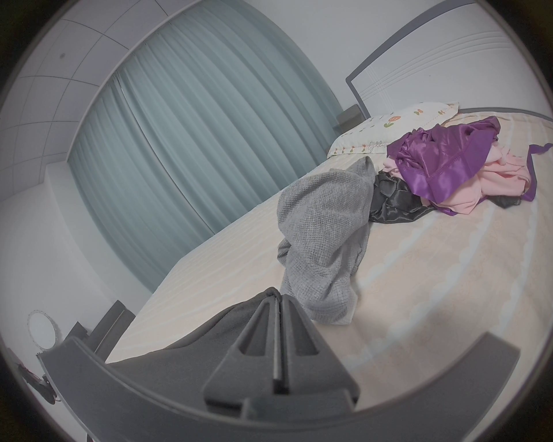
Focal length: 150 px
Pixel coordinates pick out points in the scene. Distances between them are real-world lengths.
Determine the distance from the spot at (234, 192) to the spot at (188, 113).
871mm
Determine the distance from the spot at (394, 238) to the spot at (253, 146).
1273mm
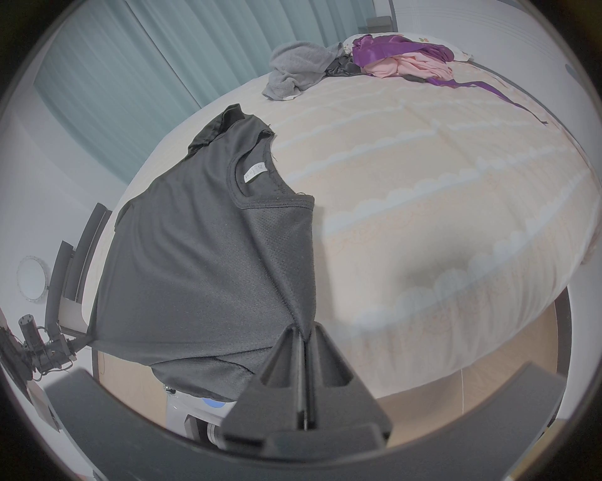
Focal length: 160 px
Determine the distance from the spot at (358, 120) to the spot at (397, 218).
163mm
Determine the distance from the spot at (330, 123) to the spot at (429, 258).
213mm
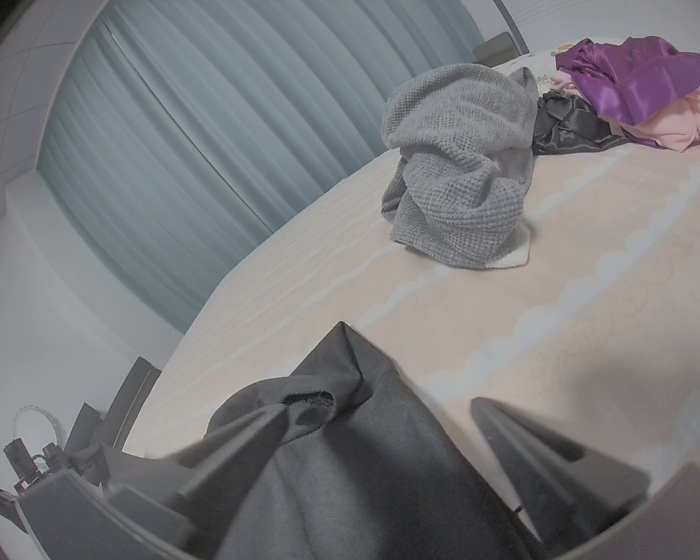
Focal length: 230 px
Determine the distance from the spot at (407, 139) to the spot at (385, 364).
163mm
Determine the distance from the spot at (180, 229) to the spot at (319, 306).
1743mm
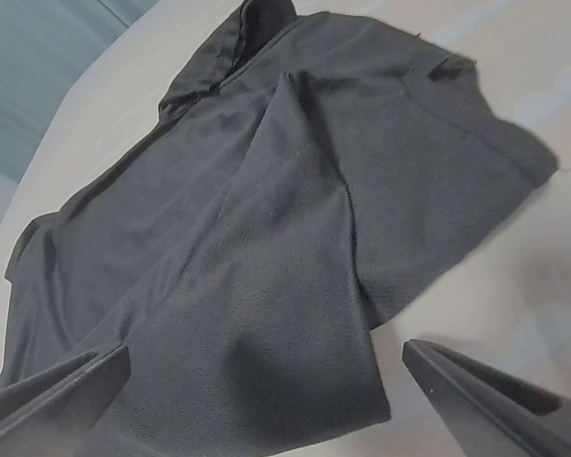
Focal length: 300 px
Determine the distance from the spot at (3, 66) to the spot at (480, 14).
2076mm
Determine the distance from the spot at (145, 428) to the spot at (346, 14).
298mm
